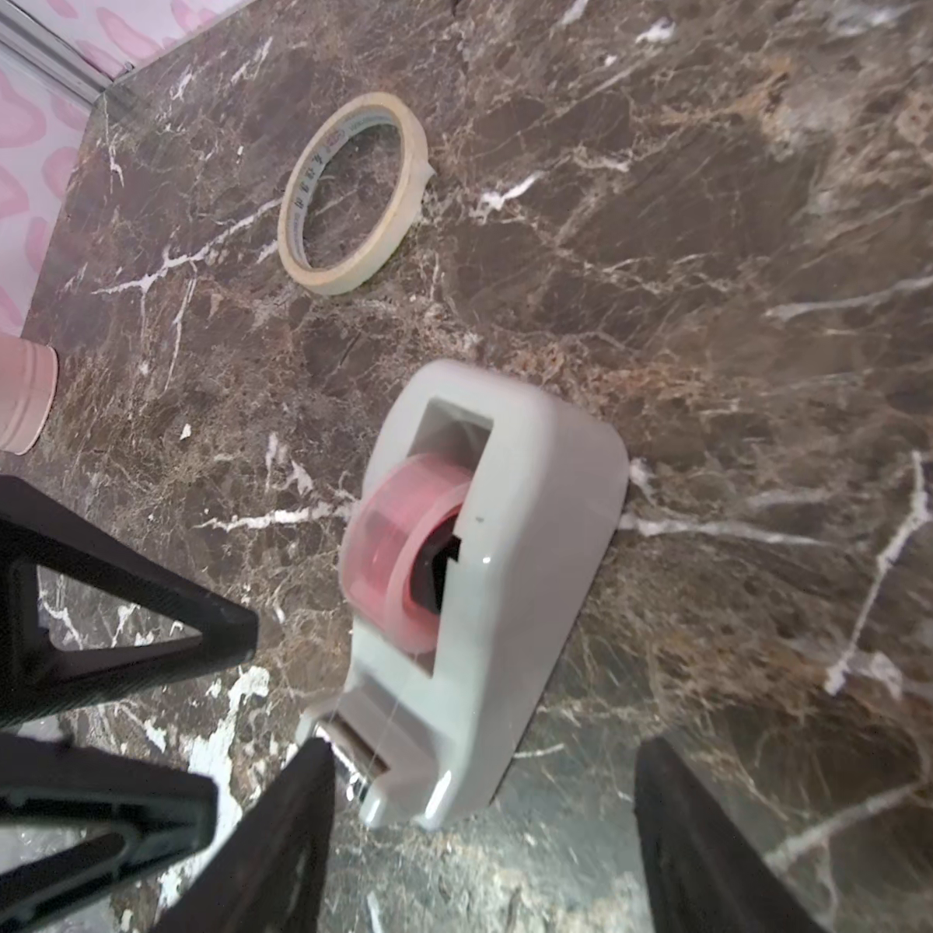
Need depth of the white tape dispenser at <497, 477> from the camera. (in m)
about 0.122 metres
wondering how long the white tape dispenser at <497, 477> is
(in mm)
about 107 millimetres
